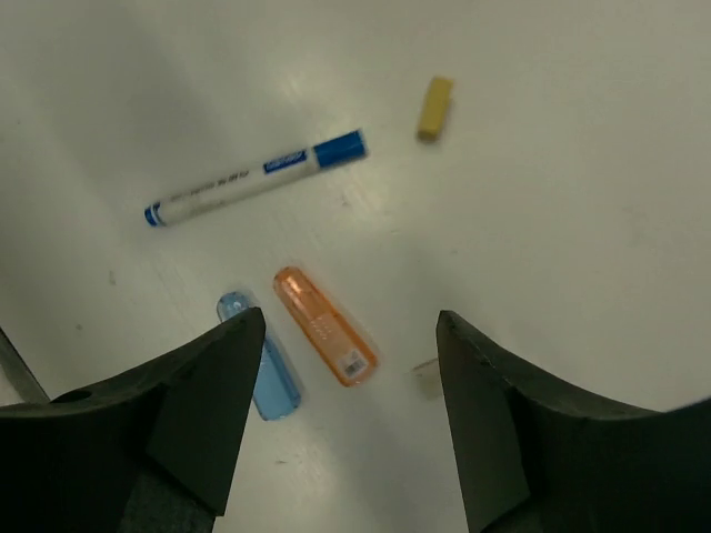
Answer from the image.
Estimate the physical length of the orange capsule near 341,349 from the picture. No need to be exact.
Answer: In real life, the orange capsule near 341,349 is about 9 centimeters long.
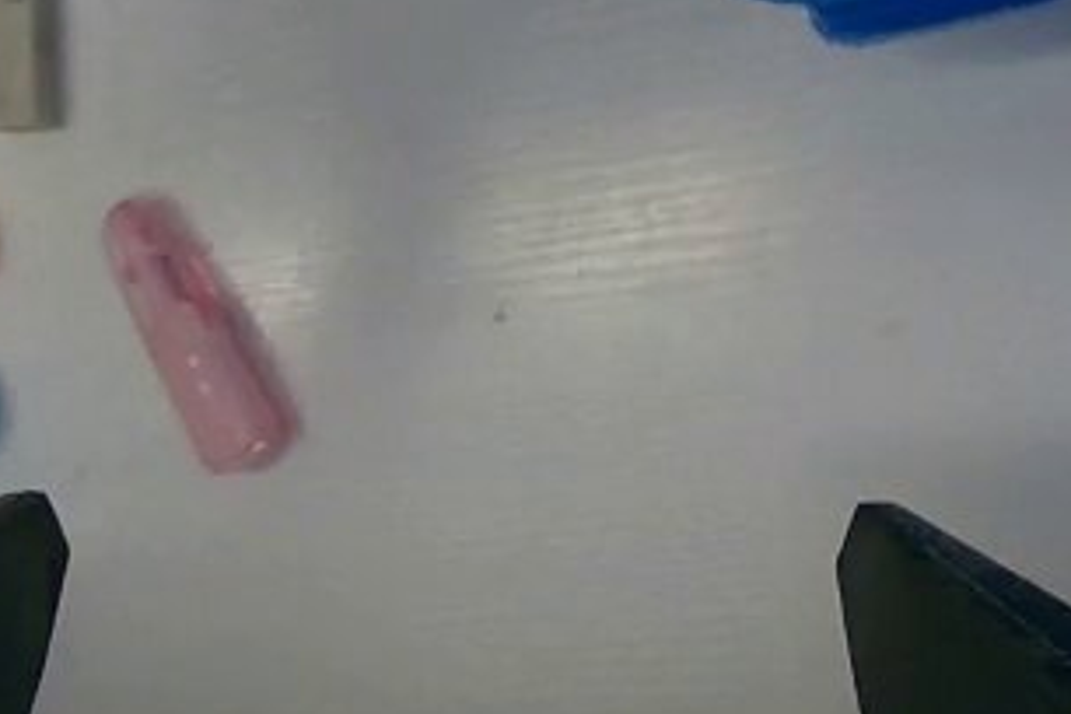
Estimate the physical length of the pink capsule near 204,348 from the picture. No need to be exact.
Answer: In real life, the pink capsule near 204,348 is about 9 centimeters long.
